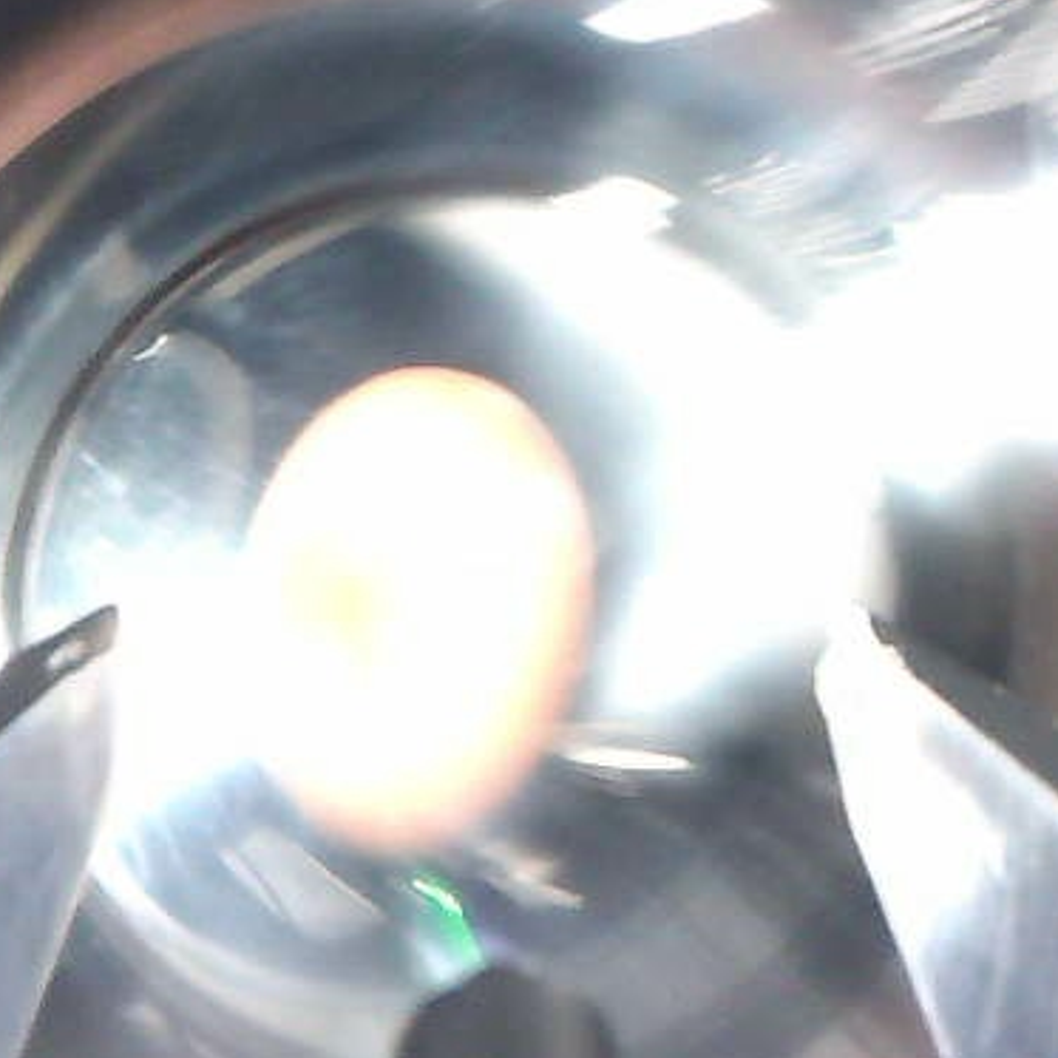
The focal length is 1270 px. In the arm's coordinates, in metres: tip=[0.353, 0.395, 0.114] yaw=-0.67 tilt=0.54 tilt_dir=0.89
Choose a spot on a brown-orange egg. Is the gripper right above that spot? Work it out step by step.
Brown-orange egg: at (421, 597)
Where the gripper would land: (474, 625)
Error right in the picture ≈ -0.009 m
Error up in the picture ≈ 0.005 m
Picture right, in the arm's axes = (cos(yaw), sin(yaw)) = (cos(-0.67), sin(-0.67)) = (0.784, -0.621)
Picture up, in the arm's axes = (-sin(yaw), cos(yaw)) = (0.621, 0.784)
Move = error right × picture right + error up × picture up = -0.009 × (0.784, -0.621) + 0.005 × (0.621, 0.784) = (-0.004, 0.010) m
Goal = tip + move = (0.353, 0.395) + (-0.004, 0.010) = (0.349, 0.405) m
Length of the move = √((-0.004)² + 0.010²) = 0.011 m
Lined up (within 0.02 m)? 0.011 < 0.02, so yes
